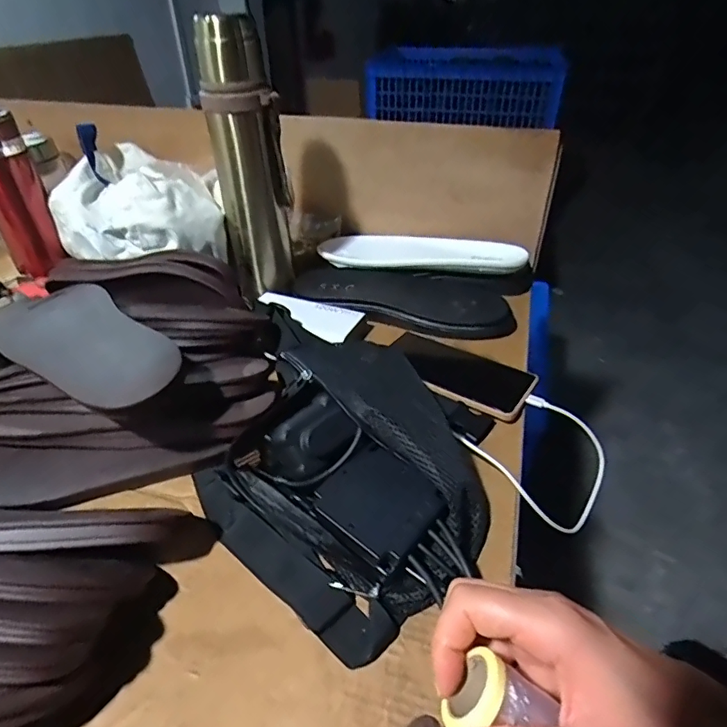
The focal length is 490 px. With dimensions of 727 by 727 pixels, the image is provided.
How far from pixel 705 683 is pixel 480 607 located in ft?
0.336

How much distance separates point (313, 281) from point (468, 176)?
0.260 meters

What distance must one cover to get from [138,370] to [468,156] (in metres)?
0.507

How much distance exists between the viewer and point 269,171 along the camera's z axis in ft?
1.931

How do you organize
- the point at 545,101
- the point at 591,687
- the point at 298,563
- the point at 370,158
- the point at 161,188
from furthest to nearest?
1. the point at 545,101
2. the point at 370,158
3. the point at 161,188
4. the point at 298,563
5. the point at 591,687

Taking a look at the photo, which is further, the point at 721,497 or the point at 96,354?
the point at 721,497

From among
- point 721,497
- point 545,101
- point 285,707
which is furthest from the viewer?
point 545,101

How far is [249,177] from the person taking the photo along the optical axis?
23.19 inches

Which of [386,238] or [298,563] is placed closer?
[298,563]

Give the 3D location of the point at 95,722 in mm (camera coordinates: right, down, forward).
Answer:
(-160, 214, 293)

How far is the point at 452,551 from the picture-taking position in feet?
1.114

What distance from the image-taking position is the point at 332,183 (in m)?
0.739

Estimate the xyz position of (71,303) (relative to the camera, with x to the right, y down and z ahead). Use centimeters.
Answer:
(-28.8, -5.9, 48.5)

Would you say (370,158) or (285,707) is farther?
(370,158)

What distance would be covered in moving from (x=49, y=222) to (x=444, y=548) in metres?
0.693

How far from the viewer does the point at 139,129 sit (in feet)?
2.552

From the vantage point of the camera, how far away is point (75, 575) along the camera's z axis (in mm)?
306

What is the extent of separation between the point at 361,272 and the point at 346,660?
47.8 centimetres

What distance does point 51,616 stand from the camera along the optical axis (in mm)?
278

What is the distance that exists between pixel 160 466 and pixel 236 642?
0.164 meters

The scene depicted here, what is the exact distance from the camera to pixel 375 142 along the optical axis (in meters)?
0.670

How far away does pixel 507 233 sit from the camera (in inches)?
28.40

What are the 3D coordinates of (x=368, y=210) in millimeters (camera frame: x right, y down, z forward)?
(7, -235, 751)
